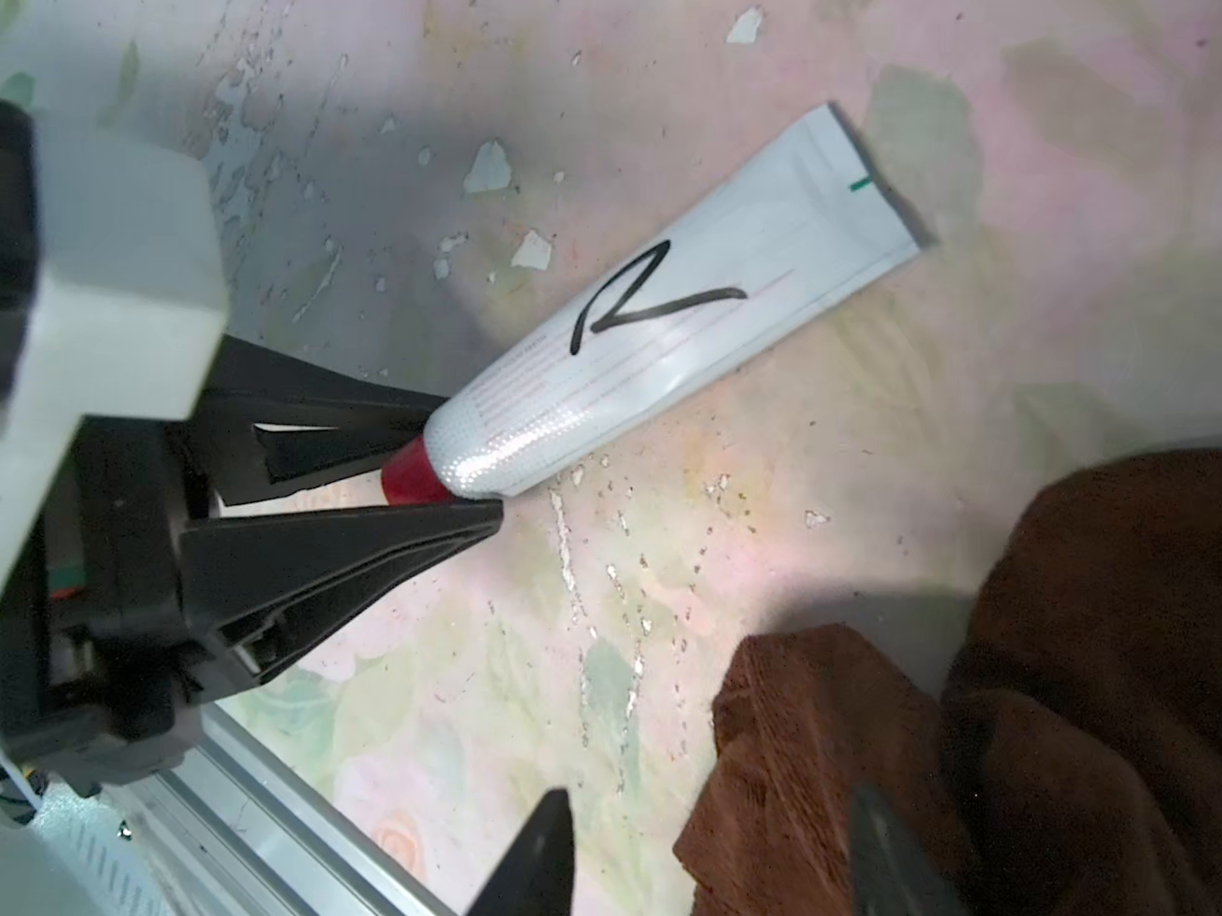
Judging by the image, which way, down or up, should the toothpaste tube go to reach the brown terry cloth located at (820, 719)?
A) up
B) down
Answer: B) down
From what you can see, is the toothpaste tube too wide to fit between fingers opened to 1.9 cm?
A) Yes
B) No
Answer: A) Yes
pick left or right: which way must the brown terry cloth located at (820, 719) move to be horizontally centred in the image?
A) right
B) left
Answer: B) left
